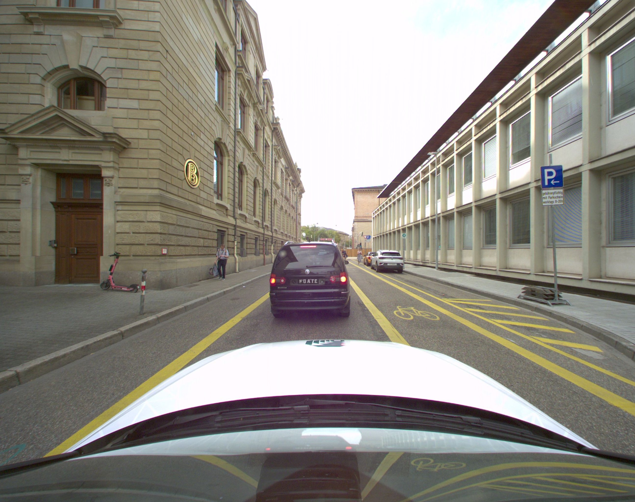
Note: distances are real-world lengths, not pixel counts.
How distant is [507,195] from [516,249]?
2.52 m

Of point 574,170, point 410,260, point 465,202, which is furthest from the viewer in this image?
point 410,260

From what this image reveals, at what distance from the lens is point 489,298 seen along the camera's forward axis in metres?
8.09

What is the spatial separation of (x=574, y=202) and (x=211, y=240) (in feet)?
49.3

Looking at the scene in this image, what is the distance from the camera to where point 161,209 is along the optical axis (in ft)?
27.5

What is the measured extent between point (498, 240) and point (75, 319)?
15.4 meters

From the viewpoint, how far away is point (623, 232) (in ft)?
23.5

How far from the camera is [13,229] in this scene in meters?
7.91

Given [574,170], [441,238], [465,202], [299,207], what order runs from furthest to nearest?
[299,207], [441,238], [465,202], [574,170]

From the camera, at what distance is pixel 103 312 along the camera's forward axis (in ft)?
17.8

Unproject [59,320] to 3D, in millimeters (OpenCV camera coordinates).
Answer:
(-5246, 1393, 4748)

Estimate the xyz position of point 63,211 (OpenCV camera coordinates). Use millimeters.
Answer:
(-9301, -1340, 8548)

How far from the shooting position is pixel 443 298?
25.7 feet

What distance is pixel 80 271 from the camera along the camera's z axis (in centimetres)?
864

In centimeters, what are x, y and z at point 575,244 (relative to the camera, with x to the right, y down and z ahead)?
(884, -18, 828)

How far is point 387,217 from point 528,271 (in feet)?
83.1

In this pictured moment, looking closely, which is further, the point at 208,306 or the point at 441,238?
the point at 441,238

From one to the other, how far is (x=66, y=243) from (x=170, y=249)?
363 centimetres

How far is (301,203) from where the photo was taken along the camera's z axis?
2141 inches

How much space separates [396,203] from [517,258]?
63.0 feet

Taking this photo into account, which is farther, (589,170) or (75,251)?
(75,251)

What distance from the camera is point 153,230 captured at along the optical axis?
27.1ft

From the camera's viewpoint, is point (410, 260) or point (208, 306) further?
point (410, 260)
